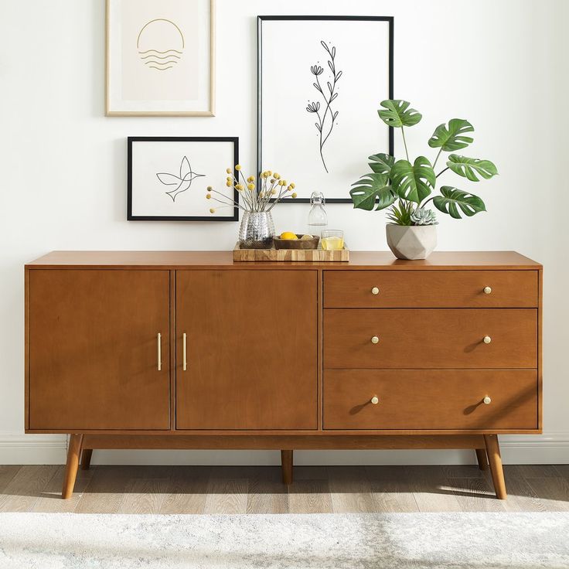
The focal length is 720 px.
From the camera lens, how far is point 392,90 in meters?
2.77

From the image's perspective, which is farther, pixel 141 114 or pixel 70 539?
pixel 141 114

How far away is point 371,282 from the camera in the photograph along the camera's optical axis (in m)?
2.45

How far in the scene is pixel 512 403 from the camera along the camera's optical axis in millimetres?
2490

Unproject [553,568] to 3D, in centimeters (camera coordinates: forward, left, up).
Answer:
(211, -78, -83)

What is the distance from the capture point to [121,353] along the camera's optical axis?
97.4 inches

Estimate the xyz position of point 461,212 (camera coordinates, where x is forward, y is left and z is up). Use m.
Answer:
(2.81, -0.69, 0.28)

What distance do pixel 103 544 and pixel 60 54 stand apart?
1.79 m

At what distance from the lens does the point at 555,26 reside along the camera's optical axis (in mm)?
2764

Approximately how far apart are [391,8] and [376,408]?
1.51 metres

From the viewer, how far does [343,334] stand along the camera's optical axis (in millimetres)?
2473

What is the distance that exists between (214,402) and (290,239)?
2.06ft

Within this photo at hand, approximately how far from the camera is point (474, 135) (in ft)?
9.22

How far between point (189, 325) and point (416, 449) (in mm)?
1041

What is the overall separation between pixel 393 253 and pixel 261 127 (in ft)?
2.30

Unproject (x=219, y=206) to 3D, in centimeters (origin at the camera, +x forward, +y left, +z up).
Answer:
(282, 26, 30)

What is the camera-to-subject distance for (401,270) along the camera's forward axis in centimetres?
244

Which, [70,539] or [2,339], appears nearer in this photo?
[70,539]

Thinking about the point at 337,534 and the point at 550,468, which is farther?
the point at 550,468

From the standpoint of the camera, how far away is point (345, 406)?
2494 mm

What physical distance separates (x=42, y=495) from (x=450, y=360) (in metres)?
1.53
